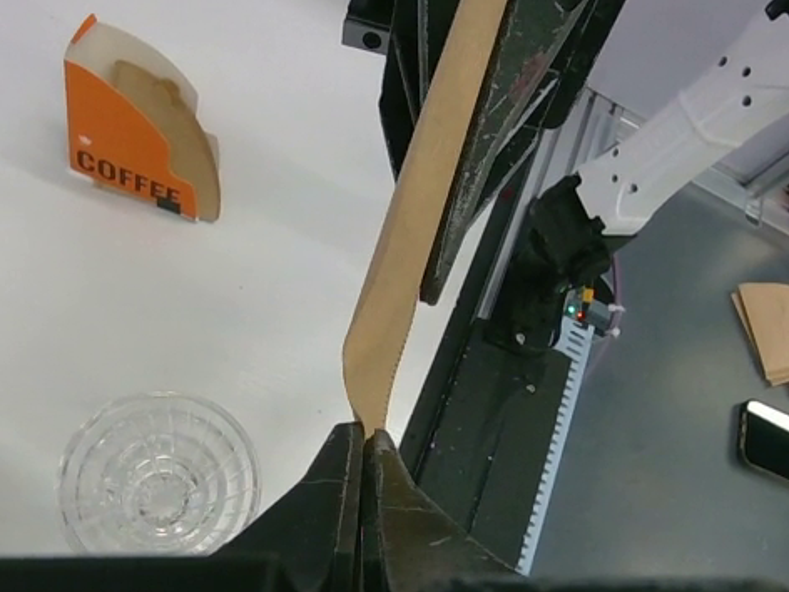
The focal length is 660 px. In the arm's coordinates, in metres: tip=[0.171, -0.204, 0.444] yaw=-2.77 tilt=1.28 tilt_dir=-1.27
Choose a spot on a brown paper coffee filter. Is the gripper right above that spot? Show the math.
Brown paper coffee filter: at (375, 340)
Where the gripper would land: (239, 586)
Gap right in the picture ≈ 0.001 m
Gap up in the picture ≈ 0.022 m
Picture right, in the arm's axes = (cos(yaw), sin(yaw)) = (cos(-2.77), sin(-2.77)) = (-0.932, -0.363)
Picture up, in the arm's axes = (-sin(yaw), cos(yaw)) = (0.363, -0.932)
Move = gap right × picture right + gap up × picture up = 0.001 × (-0.932, -0.363) + 0.022 × (0.363, -0.932) = (0.007, -0.021) m
Goal = tip + move = (0.171, -0.204) + (0.007, -0.021) = (0.178, -0.225) m
Length of the move = √(0.007² + (-0.021)²) = 0.022 m
Lined up (within 0.02 m)? 0.022 ≥ 0.02, so no
